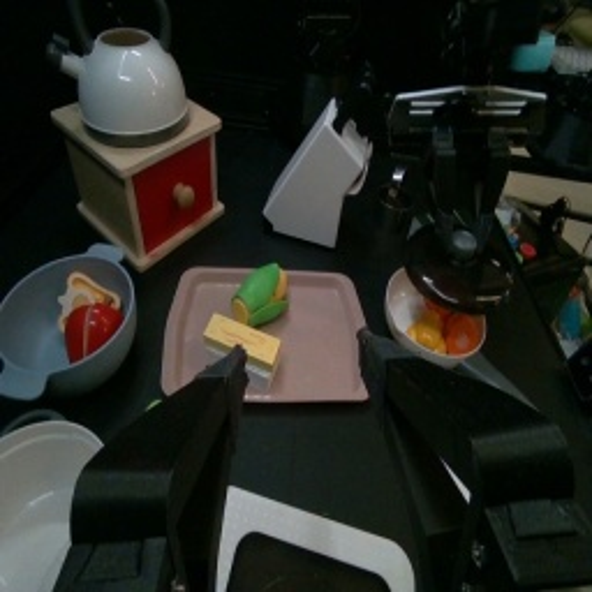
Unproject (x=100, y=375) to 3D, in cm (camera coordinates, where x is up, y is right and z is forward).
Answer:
(-5.5, -18.8, 34.4)

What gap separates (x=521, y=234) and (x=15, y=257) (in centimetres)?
112.8

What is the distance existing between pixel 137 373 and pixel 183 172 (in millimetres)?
208

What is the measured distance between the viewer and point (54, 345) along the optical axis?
391mm

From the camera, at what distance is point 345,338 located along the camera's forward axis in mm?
443

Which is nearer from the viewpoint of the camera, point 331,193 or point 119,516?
point 119,516

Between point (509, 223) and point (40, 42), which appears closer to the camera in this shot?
point (40, 42)

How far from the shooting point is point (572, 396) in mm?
427

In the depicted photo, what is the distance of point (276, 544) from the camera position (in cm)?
28.7

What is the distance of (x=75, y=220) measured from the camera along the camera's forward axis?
531mm

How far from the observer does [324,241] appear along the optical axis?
1.750 ft

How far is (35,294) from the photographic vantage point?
1.249 ft

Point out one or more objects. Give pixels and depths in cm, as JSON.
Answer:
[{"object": "white kettle", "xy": [132, 91], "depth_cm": 40.8}, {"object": "knife block", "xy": [315, 174], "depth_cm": 48.9}, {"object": "grey bowl", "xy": [61, 324], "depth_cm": 37.8}, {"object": "pink board", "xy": [315, 345], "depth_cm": 43.5}]

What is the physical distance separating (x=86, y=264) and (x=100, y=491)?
392 millimetres

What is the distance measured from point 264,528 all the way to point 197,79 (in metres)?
0.797

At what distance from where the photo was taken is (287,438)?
367 mm

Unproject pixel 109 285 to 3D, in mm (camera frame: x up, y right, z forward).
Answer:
(11, -211, 405)

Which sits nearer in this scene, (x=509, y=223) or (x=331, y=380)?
(x=331, y=380)
